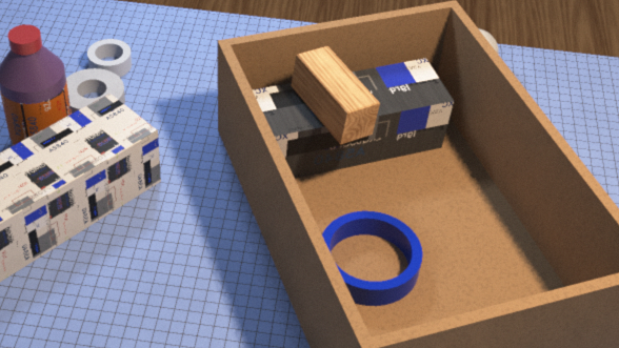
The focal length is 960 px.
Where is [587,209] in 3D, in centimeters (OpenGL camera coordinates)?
(24.1, -3.1, -83.8)

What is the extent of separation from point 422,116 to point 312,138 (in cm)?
11.9

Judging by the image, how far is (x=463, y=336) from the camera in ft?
2.390

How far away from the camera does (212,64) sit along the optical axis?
110.0 cm

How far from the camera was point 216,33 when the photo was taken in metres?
1.143

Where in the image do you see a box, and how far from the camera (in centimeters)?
(395, 126), 97.0 centimeters

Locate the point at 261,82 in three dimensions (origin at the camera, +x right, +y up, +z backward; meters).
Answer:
(-0.049, 0.094, -0.984)

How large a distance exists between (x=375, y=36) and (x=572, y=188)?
26.5cm

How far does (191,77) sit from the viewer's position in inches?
42.60

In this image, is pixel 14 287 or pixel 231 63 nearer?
pixel 14 287

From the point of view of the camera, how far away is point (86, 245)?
2.949ft

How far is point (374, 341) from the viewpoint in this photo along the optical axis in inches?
27.57

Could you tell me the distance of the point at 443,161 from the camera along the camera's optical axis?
1.008 metres

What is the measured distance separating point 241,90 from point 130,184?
5.80 inches

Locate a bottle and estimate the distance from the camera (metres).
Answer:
(32, 84), 0.895 metres

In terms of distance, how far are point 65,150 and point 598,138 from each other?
0.567m

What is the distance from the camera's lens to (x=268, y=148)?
2.740 ft
